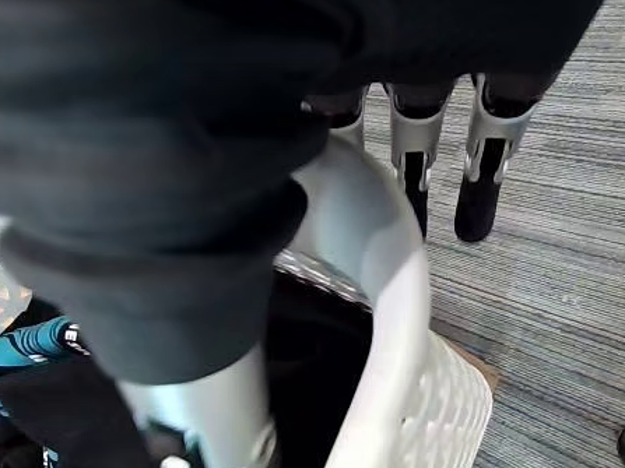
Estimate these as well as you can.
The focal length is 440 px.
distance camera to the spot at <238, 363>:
78 millimeters
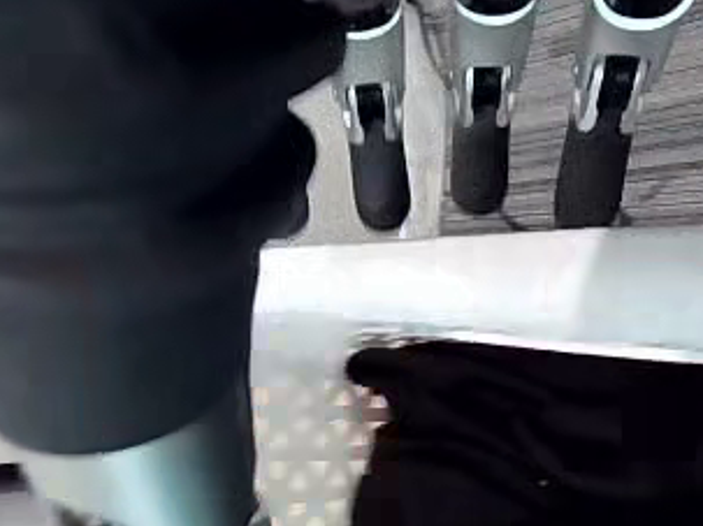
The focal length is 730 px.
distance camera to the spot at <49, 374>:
68 millimeters
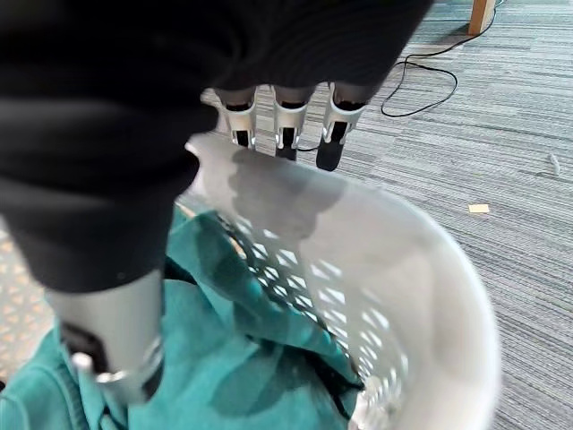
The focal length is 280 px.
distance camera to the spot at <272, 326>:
165 millimeters
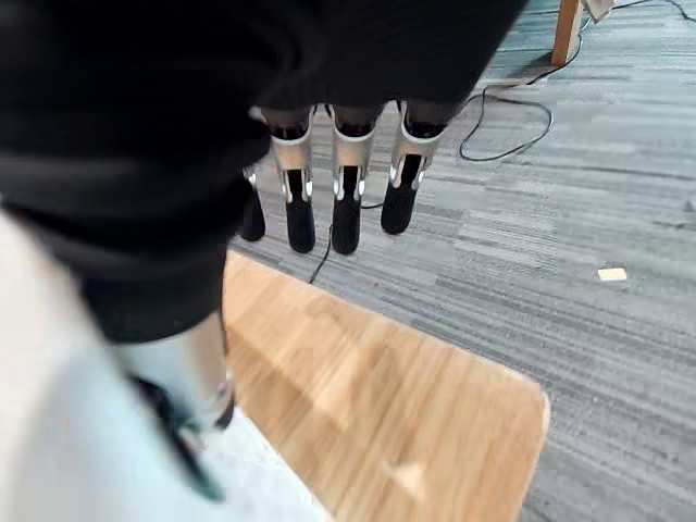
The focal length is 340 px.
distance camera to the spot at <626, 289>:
641 millimeters
